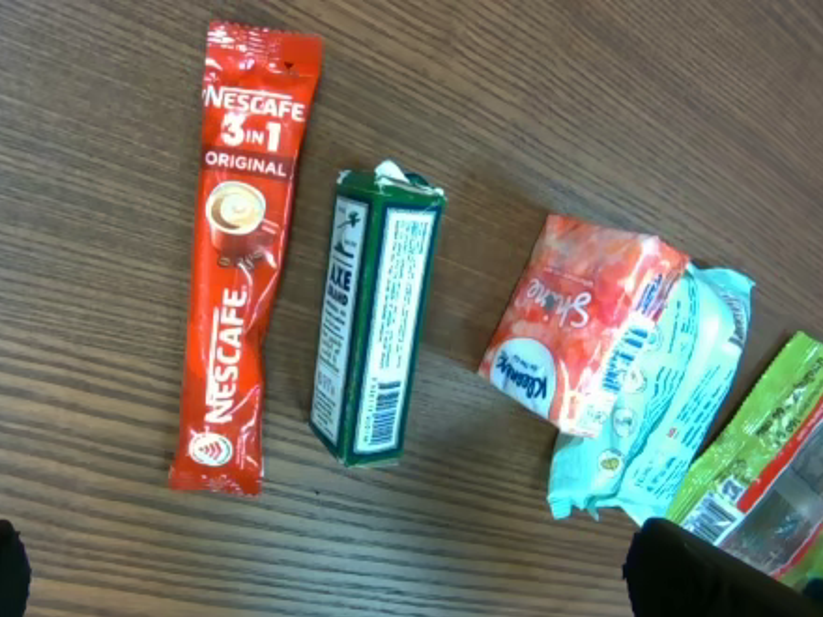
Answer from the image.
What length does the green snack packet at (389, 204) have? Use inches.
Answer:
roughly 3.9in
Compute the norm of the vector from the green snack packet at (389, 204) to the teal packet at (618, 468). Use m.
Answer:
roughly 0.165m
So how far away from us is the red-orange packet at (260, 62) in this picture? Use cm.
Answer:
roughly 17.8cm
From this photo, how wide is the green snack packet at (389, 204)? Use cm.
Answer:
roughly 3.3cm
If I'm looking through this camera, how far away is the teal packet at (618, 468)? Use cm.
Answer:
roughly 26.1cm
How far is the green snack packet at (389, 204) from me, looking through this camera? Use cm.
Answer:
roughly 18.1cm
